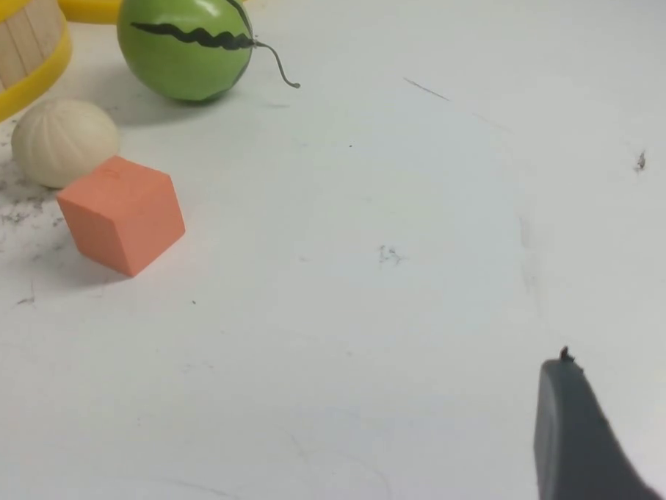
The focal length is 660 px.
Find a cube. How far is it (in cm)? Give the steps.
Location: (120, 210)
Opposite edges: (77, 246), (172, 184)
Apparent span = √((172 − 77)² + (246 − 184)²) = 113 px
Physical span ≈ 5.3 cm
Depth = focal length × physical span / apparent span = 660 × 5.3 / 113 = 31.0 cm
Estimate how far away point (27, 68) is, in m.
0.41
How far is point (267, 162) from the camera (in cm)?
36.1
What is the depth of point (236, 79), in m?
0.40
